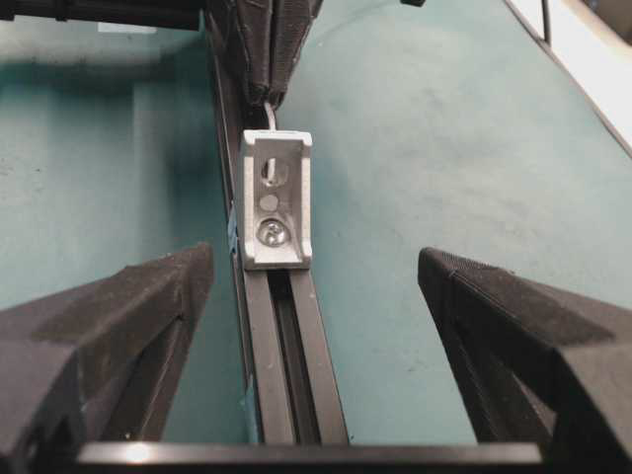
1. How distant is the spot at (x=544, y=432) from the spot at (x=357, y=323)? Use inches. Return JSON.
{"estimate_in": 3.7}
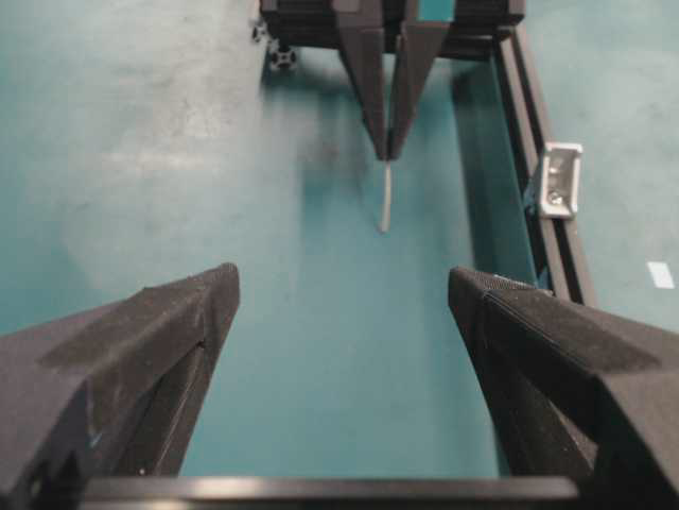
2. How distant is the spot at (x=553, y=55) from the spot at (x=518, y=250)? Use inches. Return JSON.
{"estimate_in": 8.1}
